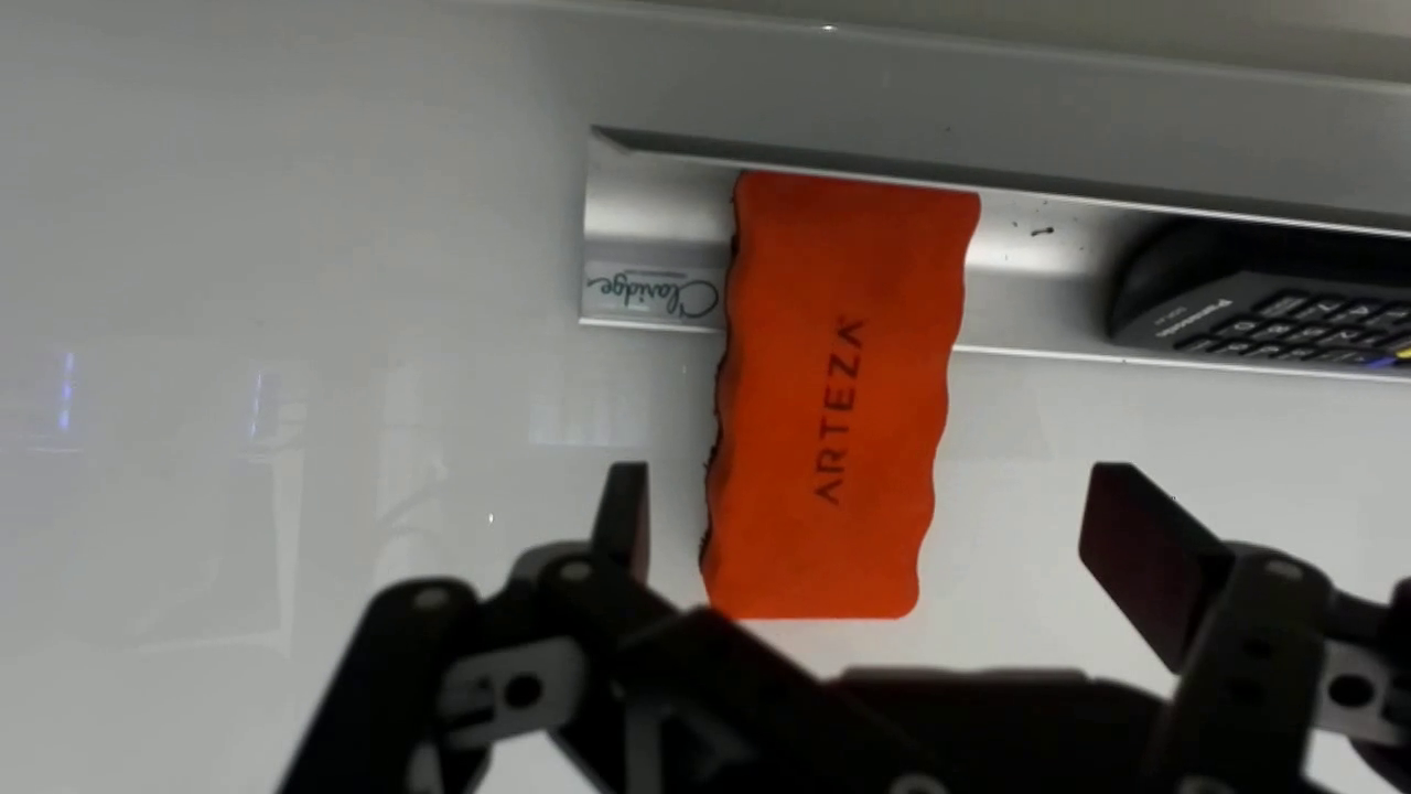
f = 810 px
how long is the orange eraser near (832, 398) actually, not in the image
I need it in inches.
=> About 4.2 in, I think.
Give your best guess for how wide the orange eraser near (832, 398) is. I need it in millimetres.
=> Approximately 55 mm.
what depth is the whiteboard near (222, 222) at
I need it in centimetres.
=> I'd estimate 21.6 cm.
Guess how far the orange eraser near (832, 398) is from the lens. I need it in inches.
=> About 7.4 in.
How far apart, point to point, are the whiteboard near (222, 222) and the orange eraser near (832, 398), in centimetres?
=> Straight line: 16.8 cm.
